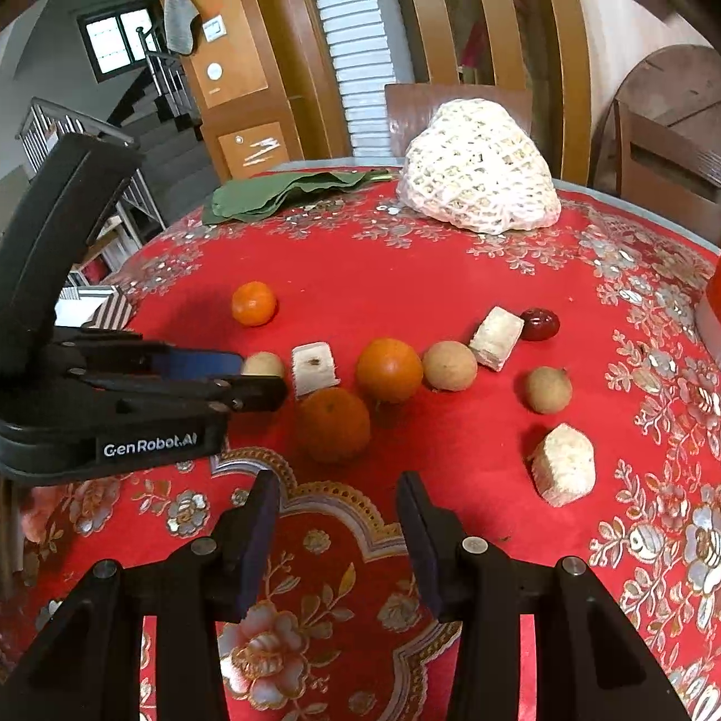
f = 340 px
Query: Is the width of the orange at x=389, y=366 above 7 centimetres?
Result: No
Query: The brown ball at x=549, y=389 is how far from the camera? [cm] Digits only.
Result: 14
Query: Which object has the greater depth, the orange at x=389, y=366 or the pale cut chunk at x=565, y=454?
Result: orange
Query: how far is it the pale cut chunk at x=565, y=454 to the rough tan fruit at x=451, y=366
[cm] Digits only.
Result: 7
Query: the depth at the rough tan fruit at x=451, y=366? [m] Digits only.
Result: 0.16
